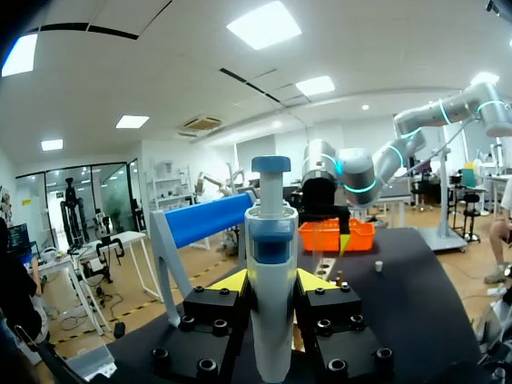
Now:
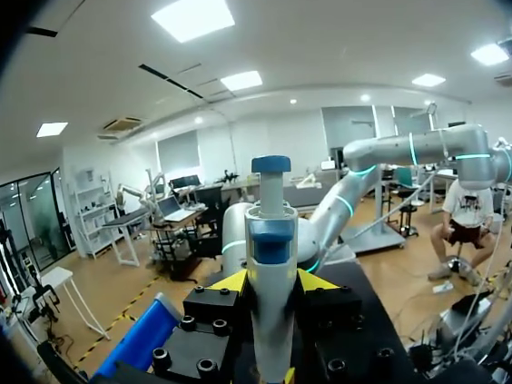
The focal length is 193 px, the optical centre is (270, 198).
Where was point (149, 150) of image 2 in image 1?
[228, 151]
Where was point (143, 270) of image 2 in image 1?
[213, 252]
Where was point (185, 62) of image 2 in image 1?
[262, 67]
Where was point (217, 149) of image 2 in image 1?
[294, 152]
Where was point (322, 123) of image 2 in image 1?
[394, 129]
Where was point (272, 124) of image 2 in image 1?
[347, 130]
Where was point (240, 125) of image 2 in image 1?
[316, 130]
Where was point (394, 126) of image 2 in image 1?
[461, 131]
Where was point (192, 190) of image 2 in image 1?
hidden
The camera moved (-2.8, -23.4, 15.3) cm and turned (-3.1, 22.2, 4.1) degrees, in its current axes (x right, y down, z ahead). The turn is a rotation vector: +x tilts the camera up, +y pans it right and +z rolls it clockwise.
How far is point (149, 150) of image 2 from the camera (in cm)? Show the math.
In image 1: (228, 151)
Lens distortion: too large to triangulate
Depth by eye ≈ 528.5 cm
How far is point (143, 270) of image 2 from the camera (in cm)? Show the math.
In image 1: (213, 252)
Lens distortion: too large to triangulate
Depth by eye ≈ 231.1 cm
